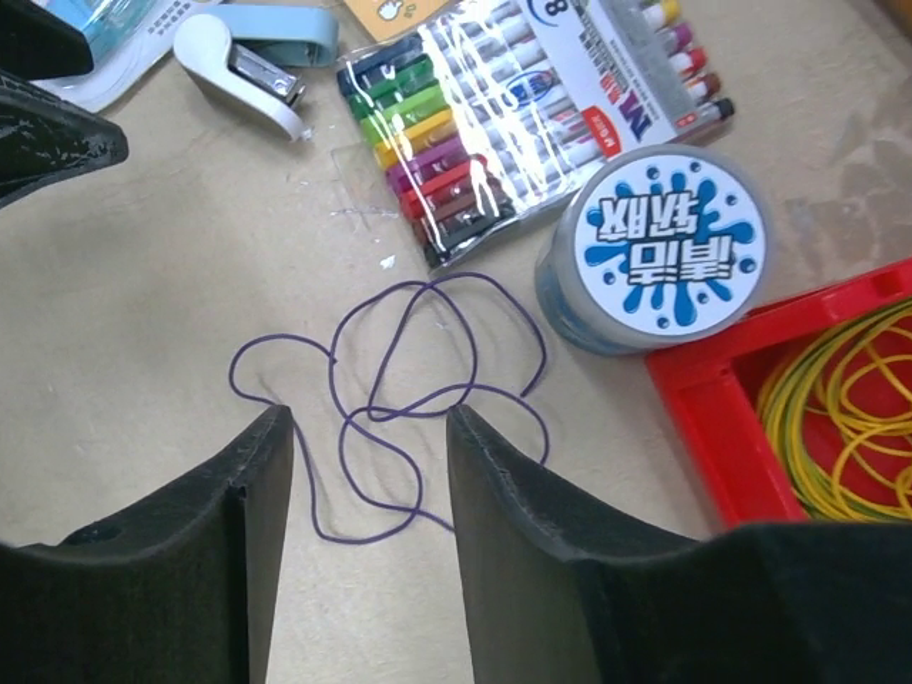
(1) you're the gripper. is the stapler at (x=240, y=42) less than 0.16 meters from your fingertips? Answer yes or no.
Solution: No
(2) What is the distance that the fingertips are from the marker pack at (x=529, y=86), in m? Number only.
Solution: 0.181
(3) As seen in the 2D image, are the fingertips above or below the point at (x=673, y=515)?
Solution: Above
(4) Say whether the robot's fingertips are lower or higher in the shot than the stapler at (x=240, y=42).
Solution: Lower
